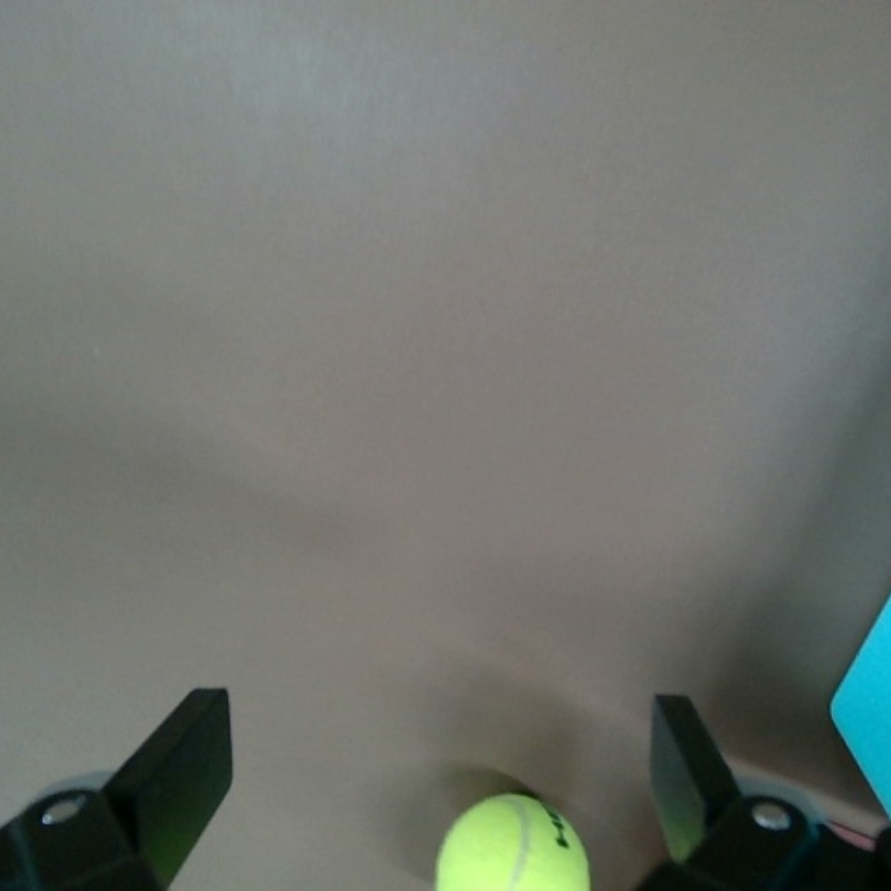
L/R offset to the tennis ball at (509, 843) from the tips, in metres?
0.018 metres right
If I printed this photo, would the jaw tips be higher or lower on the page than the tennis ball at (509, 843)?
higher
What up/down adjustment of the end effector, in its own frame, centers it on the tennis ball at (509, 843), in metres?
0.118 metres down
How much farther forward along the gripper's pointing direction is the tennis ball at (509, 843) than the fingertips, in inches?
4.6 inches
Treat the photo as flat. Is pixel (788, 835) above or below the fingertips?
below
